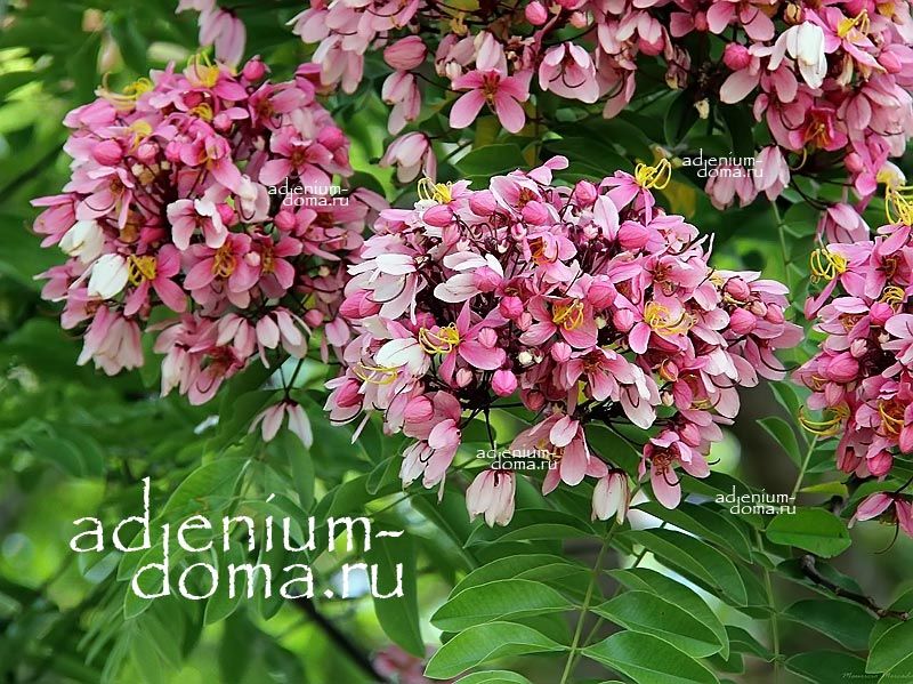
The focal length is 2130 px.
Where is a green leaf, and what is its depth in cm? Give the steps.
Position in the image: (498, 603)
Endpoints: (434, 614), (560, 594)
Size in pixels = sqrt((560 - 434)^2 + (614 - 594)^2) = 128 px
Real size: about 5.6 cm
Distance = focal length * real size / size in pixels = 2130 * 5.6 / 128 = 93.2 cm
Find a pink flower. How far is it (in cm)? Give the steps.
Position in the image: (491, 96)
Endpoints: (454, 103), (528, 93)
Size in pixels = sqrt((528 - 454)^2 + (103 - 93)^2) = 75 px
Real size: about 3.7 cm
Distance = focal length * real size / size in pixels = 2130 * 3.7 / 75 = 105.1 cm
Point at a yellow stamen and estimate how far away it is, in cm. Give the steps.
Position in the image: (126, 95)
Endpoints: (98, 96), (153, 87)
Size in pixels = sqrt((153 - 98)^2 + (96 - 87)^2) = 56 px
Real size: about 2.9 cm
Distance = focal length * real size / size in pixels = 2130 * 2.9 / 56 = 110.3 cm
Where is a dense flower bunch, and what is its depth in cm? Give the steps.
Position in the image: (552, 329)
Endpoints: (340, 312), (796, 343)
Size in pixels = sqrt((796 - 340)^2 + (343 - 312)^2) = 457 px
Real size: about 20.0 cm
Distance = focal length * real size / size in pixels = 2130 * 20.0 / 457 = 93.2 cm
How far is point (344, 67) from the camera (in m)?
1.119
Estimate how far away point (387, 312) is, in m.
0.926
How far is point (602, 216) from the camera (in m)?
0.940
